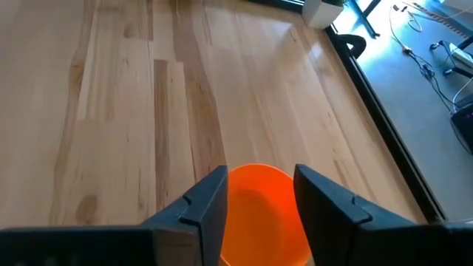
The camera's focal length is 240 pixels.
Q1. How far must the jaws travel forward to reach the level of the bowl located at 259,210? Round it. Reply in plain English.
A1. Looks like 6 inches.

Q2. How far vertically does the bowl located at 259,210 sit from the gripper's forward line, in the gripper's own frame? Round it. Reply in plain English.
A2. About 5 inches down.

